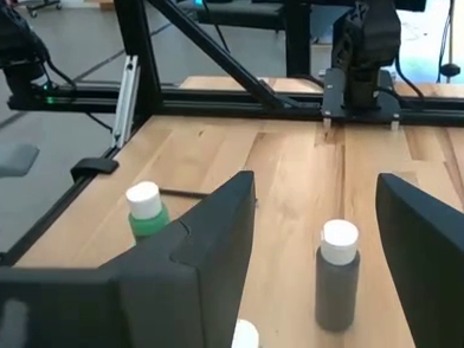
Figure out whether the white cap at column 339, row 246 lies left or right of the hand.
Right
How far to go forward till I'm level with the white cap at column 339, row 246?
~5.2 in
